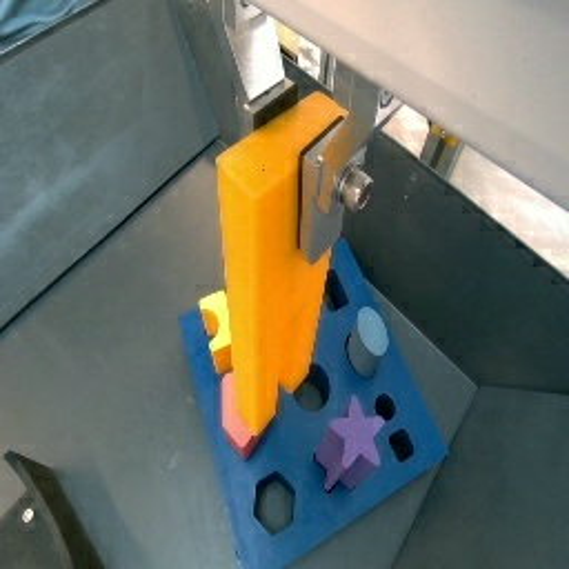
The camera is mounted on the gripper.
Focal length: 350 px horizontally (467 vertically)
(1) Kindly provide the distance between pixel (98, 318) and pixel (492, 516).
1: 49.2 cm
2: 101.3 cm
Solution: 1
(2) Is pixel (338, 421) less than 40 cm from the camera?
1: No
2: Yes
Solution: 2
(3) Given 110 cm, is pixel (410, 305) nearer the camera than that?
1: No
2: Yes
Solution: 2
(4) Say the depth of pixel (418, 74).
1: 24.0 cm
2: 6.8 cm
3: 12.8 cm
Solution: 2
